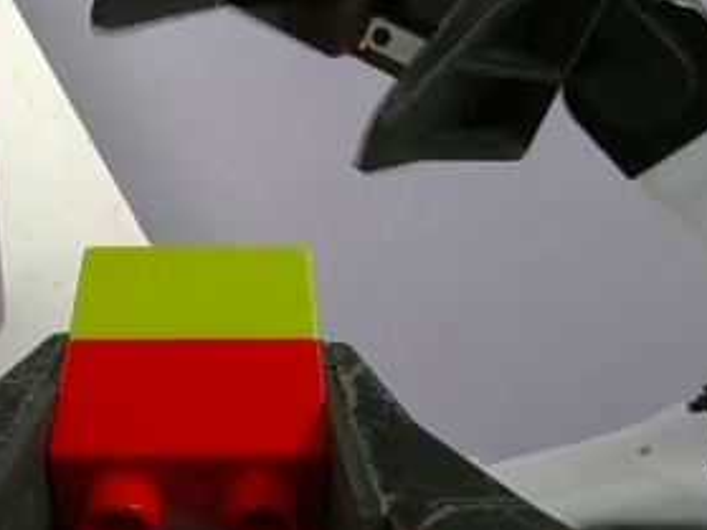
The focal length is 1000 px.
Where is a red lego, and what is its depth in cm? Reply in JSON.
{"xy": [191, 445], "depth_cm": 11.0}
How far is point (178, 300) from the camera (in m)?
0.13
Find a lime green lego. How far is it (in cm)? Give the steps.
Position in the image: (140, 290)
Opposite edges: (77, 292), (312, 292)
Size in the image = 312 - 77 = 235 px
True size ≈ 3.1 cm
Depth = focal length × true size / size in the image = 1000 × 3.1 / 235 = 13.2 cm
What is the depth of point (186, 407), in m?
0.11
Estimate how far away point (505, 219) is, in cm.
78.9
